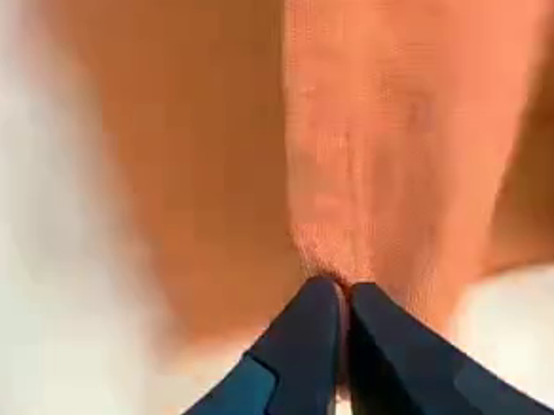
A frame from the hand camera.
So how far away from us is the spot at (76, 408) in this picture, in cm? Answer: Roughly 24.0 cm.
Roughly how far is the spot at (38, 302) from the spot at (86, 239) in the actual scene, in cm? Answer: Roughly 3.5 cm.
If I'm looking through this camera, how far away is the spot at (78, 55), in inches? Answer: Roughly 7.6 in.
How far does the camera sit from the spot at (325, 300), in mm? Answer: Roughly 94 mm.
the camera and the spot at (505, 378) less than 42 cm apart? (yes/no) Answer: Yes.
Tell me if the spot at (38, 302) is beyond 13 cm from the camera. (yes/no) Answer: Yes.
